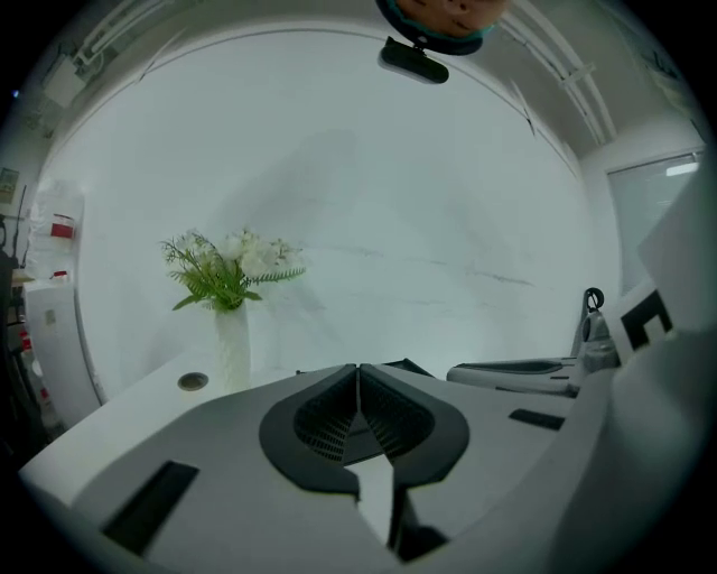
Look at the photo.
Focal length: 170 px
Please compare point (445, 335) and the spot at pixel (409, 366) and say which is nearer to the camera.
Answer: The spot at pixel (409, 366) is closest.
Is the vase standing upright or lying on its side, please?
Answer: Standing upright
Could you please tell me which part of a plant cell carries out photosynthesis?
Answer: The chloroplast
The vase at pixel (233, 336) or point (475, 302), which one's closer?
Answer: I'd say the vase at pixel (233, 336).
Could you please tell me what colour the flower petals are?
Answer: White
How far apart are the vase at pixel (233, 336) and the spot at pixel (409, 366) in real space, point to point?
Answer: That's roughly 12.9 inches.
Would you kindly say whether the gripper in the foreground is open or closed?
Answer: Closed
